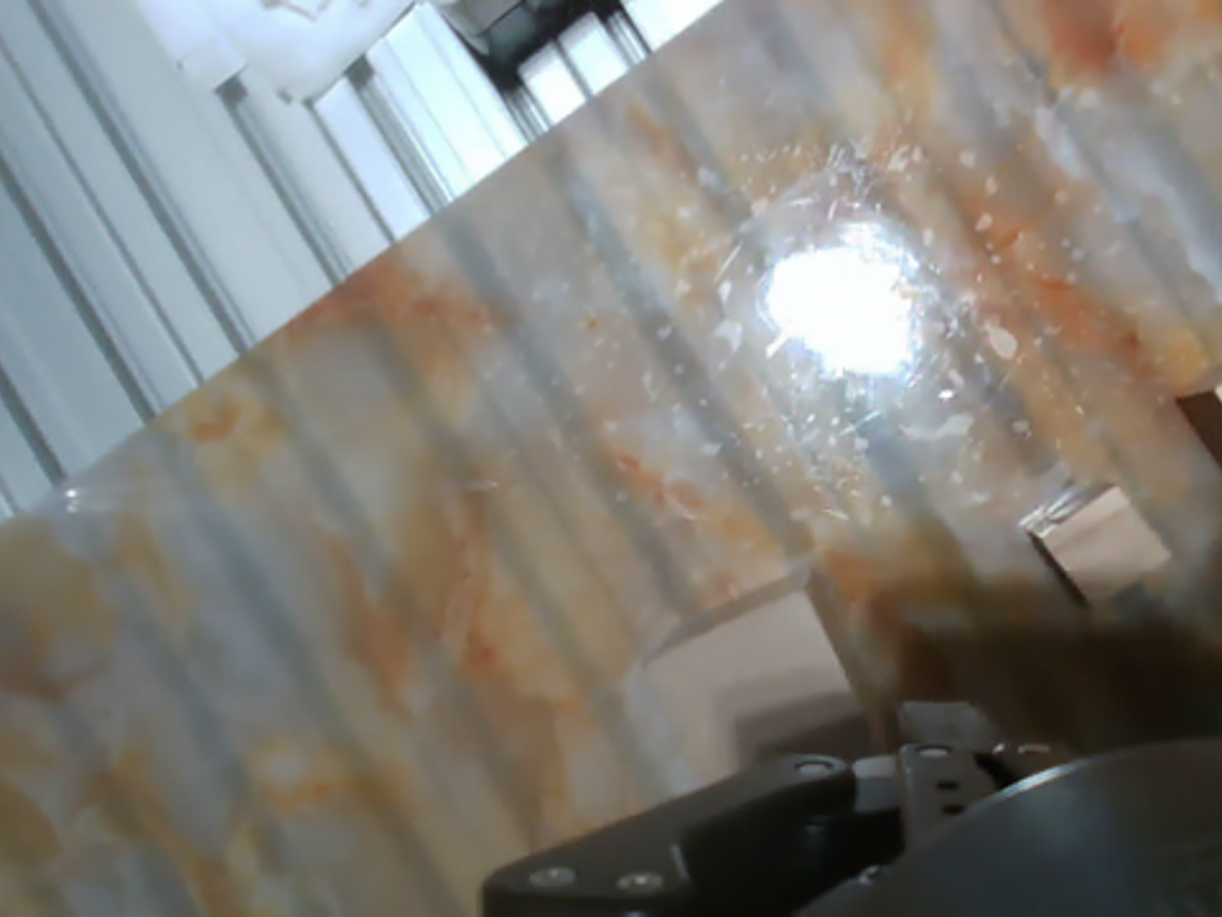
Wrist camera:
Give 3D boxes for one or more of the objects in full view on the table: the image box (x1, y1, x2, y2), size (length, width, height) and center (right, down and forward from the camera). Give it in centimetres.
1. wooden block: [1023, 487, 1171, 604]; [3.2, 3.1, 3.1]; [16.1, 2.8, 37.1] cm

